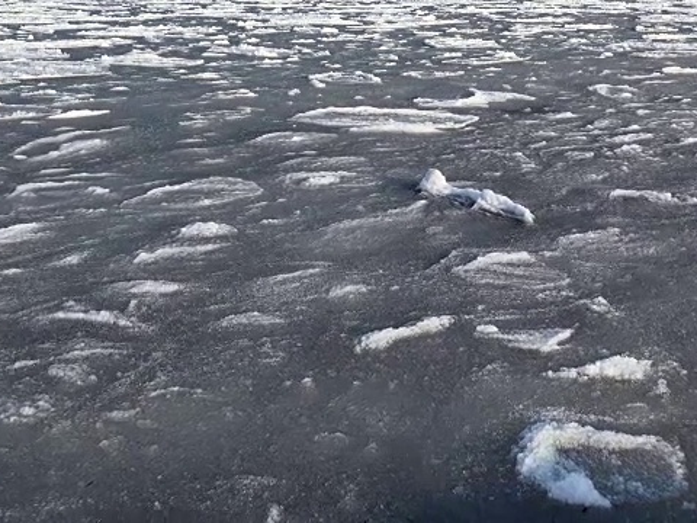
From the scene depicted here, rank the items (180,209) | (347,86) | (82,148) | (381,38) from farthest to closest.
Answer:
1. (381,38)
2. (347,86)
3. (82,148)
4. (180,209)

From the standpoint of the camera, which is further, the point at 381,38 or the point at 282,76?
the point at 381,38

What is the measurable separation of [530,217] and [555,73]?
4.67 metres

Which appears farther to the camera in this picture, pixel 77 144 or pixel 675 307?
pixel 77 144

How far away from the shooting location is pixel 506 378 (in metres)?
2.75

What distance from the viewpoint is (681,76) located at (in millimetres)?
8161

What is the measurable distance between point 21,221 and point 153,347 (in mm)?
1689

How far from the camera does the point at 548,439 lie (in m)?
2.40

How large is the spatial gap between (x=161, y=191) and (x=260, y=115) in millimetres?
2082

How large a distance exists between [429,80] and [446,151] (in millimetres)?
2711

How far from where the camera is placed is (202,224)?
4046mm

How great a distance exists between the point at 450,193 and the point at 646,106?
3.14 m

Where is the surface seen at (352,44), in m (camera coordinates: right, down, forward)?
(0.04, -2.75, 10.48)

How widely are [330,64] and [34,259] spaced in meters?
5.75

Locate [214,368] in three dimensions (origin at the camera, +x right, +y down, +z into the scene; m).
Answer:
(-0.46, 0.36, 2.81)

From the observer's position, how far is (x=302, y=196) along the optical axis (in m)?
4.57

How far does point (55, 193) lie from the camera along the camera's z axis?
4644mm

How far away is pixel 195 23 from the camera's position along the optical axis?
1280 centimetres

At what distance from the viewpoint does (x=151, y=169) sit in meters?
5.12

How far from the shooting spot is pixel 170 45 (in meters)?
10.2

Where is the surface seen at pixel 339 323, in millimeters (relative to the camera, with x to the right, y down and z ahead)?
(-36, 233, 3115)

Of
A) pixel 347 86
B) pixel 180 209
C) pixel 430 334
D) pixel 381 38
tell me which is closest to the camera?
pixel 430 334
